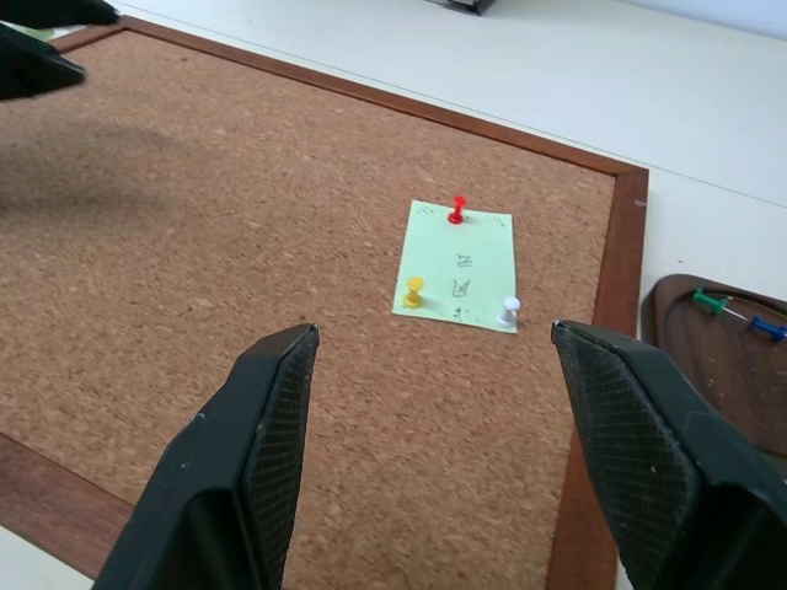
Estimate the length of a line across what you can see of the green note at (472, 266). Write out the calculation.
True span: about 5.2 cm
Edge pixels: (402, 254), (515, 274)
Span in pixels = sqrt((515 - 402)^2 + (274 - 254)^2) = 115 px
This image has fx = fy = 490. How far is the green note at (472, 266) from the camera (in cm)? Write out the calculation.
Distance = focal length * true span / span in pixels = 490 * 5.2 / 115 = 22.2 cm
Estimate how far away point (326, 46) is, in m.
0.405
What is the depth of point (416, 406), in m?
0.166
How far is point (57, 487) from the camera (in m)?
0.136
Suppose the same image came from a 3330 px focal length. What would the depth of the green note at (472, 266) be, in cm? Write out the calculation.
Distance = focal length * true span / span in pixels = 3330 * 5.2 / 115 = 150.6 cm
